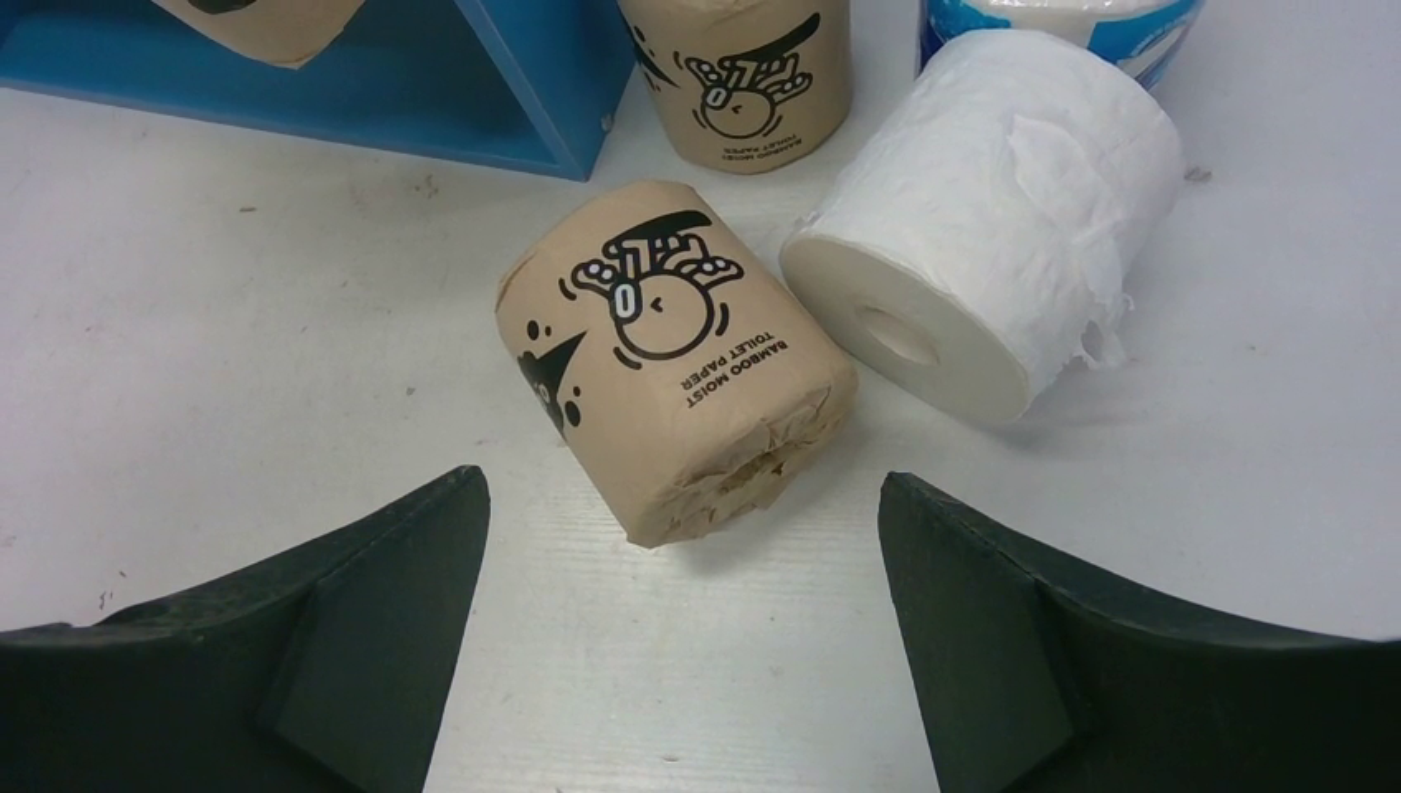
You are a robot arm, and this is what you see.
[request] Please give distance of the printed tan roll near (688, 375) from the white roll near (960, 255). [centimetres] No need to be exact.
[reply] 10 centimetres.
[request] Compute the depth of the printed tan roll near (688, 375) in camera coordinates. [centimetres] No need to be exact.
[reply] 24 centimetres.
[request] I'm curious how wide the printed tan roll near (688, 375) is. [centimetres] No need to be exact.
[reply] 10 centimetres.
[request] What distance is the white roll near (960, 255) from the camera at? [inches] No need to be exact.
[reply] 9 inches.
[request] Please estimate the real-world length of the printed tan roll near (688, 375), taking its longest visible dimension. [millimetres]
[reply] 144 millimetres.
